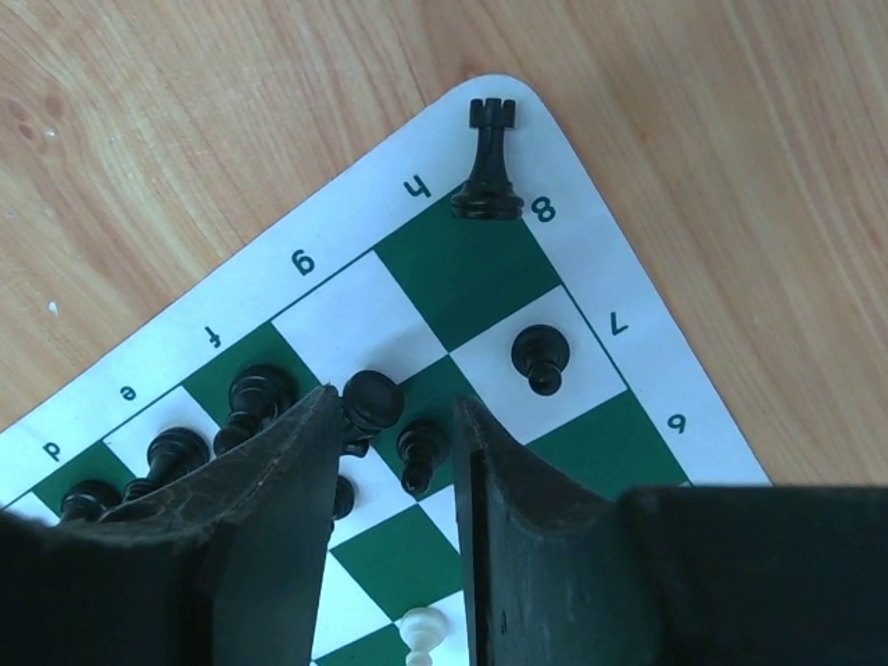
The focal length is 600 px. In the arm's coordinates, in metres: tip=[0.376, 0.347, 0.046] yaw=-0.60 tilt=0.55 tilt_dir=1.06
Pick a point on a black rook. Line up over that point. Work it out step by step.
Black rook: at (486, 167)
Going straight down, the gripper lands at: (402, 364)
Error right in the image ≈ 0.023 m
Error up in the image ≈ 0.055 m
Image right, in the arm's axes = (cos(yaw), sin(yaw)) = (cos(-0.60), sin(-0.60)) = (0.825, -0.565)
Image up, in the arm's axes = (-sin(yaw), cos(yaw)) = (0.565, 0.825)
Move = error right × image right + error up × image up = 0.023 × (0.825, -0.565) + 0.055 × (0.565, 0.825) = (0.050, 0.032) m
Target = tip + move = (0.376, 0.347) + (0.050, 0.032) = (0.426, 0.379) m
Length of the move = √(0.050² + 0.032²) = 0.059 m
Lined up before moving (within 0.02 m)? 0.059 ≥ 0.02, so no
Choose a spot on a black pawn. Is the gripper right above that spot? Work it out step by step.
Black pawn: at (418, 453)
Going straight down, the gripper lands at: (402, 364)
Error right in the image ≈ 0.005 m
Error up in the image ≈ -0.025 m
Image right, in the arm's axes = (cos(yaw), sin(yaw)) = (cos(-0.60), sin(-0.60)) = (0.825, -0.565)
Image up, in the arm's axes = (-sin(yaw), cos(yaw)) = (0.565, 0.825)
Move = error right × image right + error up × image up = 0.005 × (0.825, -0.565) + (-0.025) × (0.565, 0.825) = (-0.010, -0.023) m
Target = tip + move = (0.376, 0.347) + (-0.010, -0.023) = (0.366, 0.324) m
Length of the move = √((-0.010)² + (-0.023)²) = 0.025 m
Lined up (within 0.02 m)? 0.025 ≥ 0.02, so no
